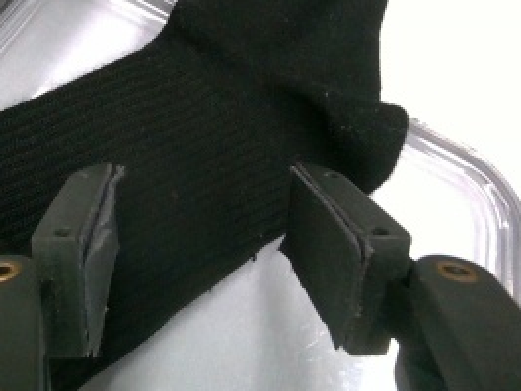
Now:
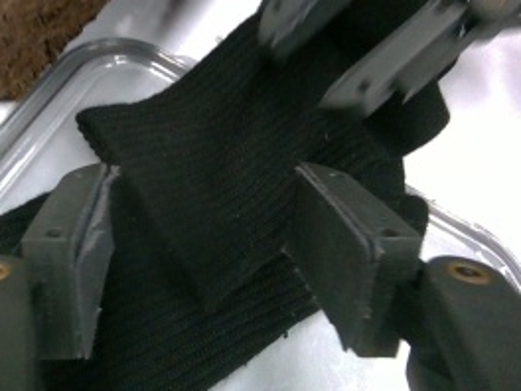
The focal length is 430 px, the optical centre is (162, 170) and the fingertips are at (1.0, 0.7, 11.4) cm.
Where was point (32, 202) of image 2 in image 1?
out of view
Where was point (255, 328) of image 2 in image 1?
[219, 252]
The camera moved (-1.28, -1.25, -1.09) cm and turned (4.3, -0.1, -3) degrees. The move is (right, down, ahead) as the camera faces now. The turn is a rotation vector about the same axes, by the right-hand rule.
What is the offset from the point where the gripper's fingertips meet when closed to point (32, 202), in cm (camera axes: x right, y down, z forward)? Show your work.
Same point in image 1: out of view, so can't triangulate
Depth ≈ 10.9 cm
Right of the camera = (x − centre x) × depth ÷ focal length = (32 − 162) × 10.9 ÷ 430 = -3.3 cm
Down from the camera = (y − centre y) × depth ÷ focal length = (202 − 170) × 10.9 ÷ 430 = 0.8 cm
From the fingertips = (right, down, depth) − fingertips = (-3.3, 0.8, 10.9) − (1.0, 0.7, 11.4) = (-4.3, 0.1, -0.5) cm
Would the fingertips close on that exact spot? maybe
